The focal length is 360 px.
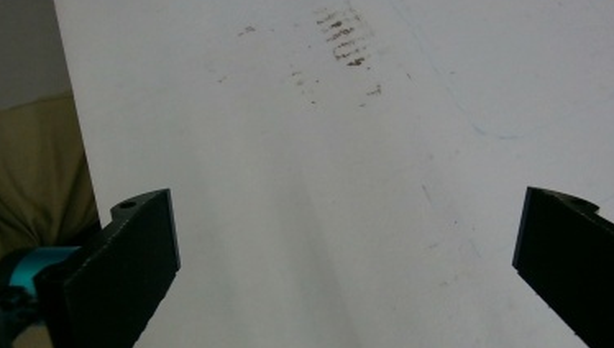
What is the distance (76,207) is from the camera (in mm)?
441

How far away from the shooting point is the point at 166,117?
29.4 cm

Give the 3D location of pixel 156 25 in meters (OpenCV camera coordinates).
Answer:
(-0.138, -0.137, 0.329)

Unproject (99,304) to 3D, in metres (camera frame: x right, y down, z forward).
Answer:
(-0.038, 0.024, 0.065)

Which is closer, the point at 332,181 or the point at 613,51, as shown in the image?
the point at 332,181

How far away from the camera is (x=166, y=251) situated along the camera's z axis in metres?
0.090

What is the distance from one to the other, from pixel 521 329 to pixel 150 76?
34.5 centimetres

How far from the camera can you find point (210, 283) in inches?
9.72

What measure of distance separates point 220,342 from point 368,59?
0.253 m

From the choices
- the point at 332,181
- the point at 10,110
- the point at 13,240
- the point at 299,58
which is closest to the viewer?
the point at 332,181

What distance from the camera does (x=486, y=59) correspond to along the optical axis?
0.316m

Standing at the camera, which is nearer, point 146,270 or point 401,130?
point 146,270

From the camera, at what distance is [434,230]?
0.261 metres

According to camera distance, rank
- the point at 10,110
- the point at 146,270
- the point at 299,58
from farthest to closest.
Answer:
the point at 10,110
the point at 299,58
the point at 146,270

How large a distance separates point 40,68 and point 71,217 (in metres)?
0.949

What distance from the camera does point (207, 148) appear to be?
0.284 m

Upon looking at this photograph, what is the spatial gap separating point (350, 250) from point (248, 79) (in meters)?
0.167

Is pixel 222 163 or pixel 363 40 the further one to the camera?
pixel 363 40

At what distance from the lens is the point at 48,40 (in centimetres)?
115.7

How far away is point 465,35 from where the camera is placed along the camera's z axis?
0.326 m

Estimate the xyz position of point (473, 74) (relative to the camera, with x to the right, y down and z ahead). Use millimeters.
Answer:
(145, -86, 311)

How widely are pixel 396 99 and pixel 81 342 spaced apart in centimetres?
28.2

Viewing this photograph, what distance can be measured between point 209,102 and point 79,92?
113 millimetres
